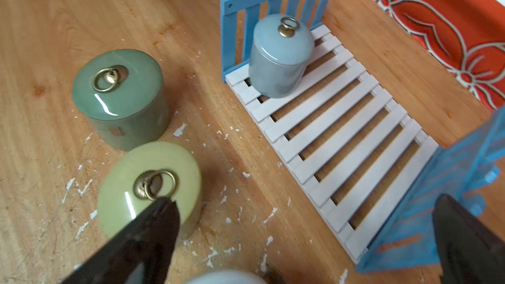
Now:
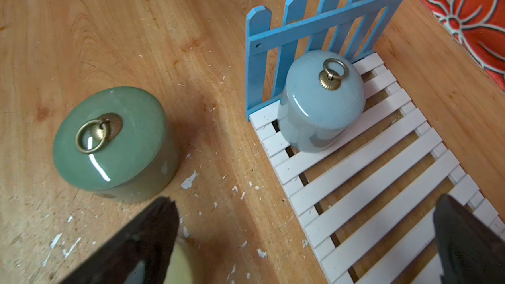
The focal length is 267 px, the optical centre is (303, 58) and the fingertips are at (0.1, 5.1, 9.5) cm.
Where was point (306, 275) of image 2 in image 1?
[282, 185]
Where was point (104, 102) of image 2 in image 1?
[110, 58]
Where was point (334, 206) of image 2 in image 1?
[299, 134]
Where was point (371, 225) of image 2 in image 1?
[328, 144]
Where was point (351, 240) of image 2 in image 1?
[314, 155]
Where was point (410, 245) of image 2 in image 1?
[358, 155]
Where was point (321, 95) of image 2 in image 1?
[280, 42]
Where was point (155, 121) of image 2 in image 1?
[153, 70]
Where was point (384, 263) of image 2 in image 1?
[339, 168]
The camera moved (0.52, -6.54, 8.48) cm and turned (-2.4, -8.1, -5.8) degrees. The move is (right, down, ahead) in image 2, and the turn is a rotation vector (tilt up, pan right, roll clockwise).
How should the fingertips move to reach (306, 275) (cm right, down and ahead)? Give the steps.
Same point in image 1: (282, 185)
Lens distortion: small
Without the rotation = (282, 185) rotated by (2.4, 8.1, 5.8) degrees = (308, 170)
Parallax in y = 170 − 275 = -105 px
Pixels from centre = 170 − 58 = 112 px
Depth = (focal length × move down − pixels from centre × move ahead) / parallax = (267 × (-6.54) − 112 × 8.48) / (-105) = (-1746.18 − 949.76) / (-105) = -2695.94 / (-105) = 25.7 cm
Right of the camera ≈ 0.3 cm
Down from the camera ≈ 19.4 cm
From the fingertips = (right, down, depth) − fingertips = (0.3, 19.4, 25.7) − (0.1, 5.1, 9.5) = (0.2, 14.3, 16.2) cm
Between the fingers? no
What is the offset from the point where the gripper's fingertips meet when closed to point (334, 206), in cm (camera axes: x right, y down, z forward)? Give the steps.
Same point in image 1: (299, 134)
Lens distortion: small
Without the rotation = (299, 134) rotated by (2.4, 8.1, 5.8) degrees = (330, 124)
Parallax in y = 124 − 206 = -82 px
Pixels from centre = 124 − 58 = 66 px
Depth = (focal length × move down − pixels from centre × move ahead) / parallax = (267 × (-6.54) − 66 × 8.48) / (-82) = (-1746.18 − 559.68) / (-82) = -2305.86 / (-82) = 28.1 cm
Right of the camera ≈ 3.3 cm
Down from the camera ≈ 14.5 cm
From the fingertips = (right, down, depth) − fingertips = (3.3, 14.5, 28.1) − (0.1, 5.1, 9.5) = (3.2, 9.4, 18.6) cm
Between the fingers? no
